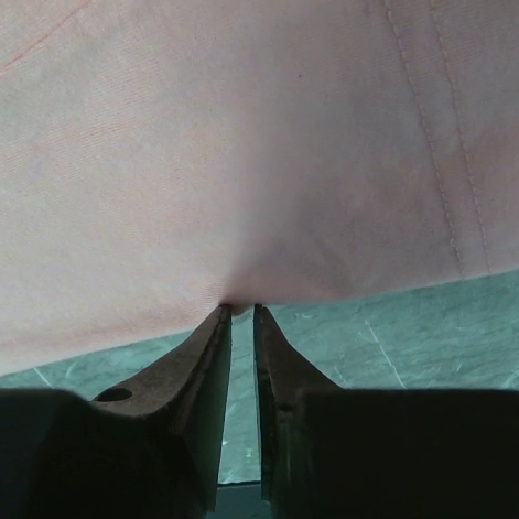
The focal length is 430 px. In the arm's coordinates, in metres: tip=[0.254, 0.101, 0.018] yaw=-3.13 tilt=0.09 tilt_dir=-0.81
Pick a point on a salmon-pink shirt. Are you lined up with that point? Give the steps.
Salmon-pink shirt: at (225, 142)
Where the gripper would land: (242, 301)
Error right in the picture ≈ -0.002 m
Error up in the picture ≈ 0.063 m
Picture right, in the arm's axes = (cos(yaw), sin(yaw)) = (cos(-3.13), sin(-3.13)) = (-1.000, -0.012)
Picture up, in the arm's axes = (-sin(yaw), cos(yaw)) = (0.012, -1.000)
Move = error right × picture right + error up × picture up = -0.002 × (-1.000, -0.012) + 0.063 × (0.012, -1.000) = (0.003, -0.063) m
Goal = tip + move = (0.254, 0.101) + (0.003, -0.063) = (0.257, 0.038) m
Length of the move = √(0.003² + (-0.063)²) = 0.063 m
Lined up (within 0.02 m)? 0.063 ≥ 0.02, so no
